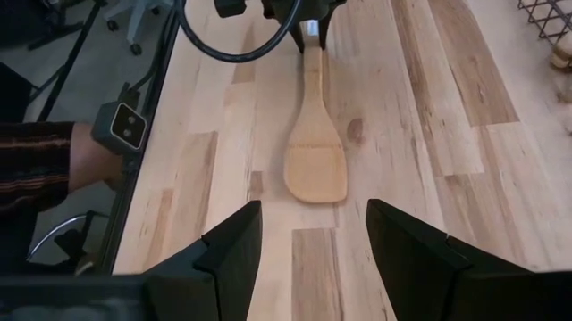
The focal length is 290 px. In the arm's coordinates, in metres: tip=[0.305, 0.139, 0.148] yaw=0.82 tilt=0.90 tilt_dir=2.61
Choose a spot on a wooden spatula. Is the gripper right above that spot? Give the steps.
Wooden spatula: at (315, 161)
Going straight down, the gripper lands at: (353, 271)
Gap right in the image ≈ -0.027 m
Gap up in the image ≈ 0.107 m
Image right, in the arm's axes = (cos(yaw), sin(yaw)) = (cos(0.82), sin(0.82)) = (0.682, 0.731)
Image up, in the arm's axes = (-sin(yaw), cos(yaw)) = (-0.731, 0.682)
Move = gap right × image right + gap up × image up = -0.027 × (0.682, 0.731) + 0.107 × (-0.731, 0.682) = (-0.097, 0.053) m
Goal = tip + move = (0.305, 0.139) + (-0.097, 0.053) = (0.208, 0.192) m
Length of the move = √((-0.097)² + 0.053²) = 0.111 m
Lined up (within 0.02 m)? 0.111 ≥ 0.02, so no
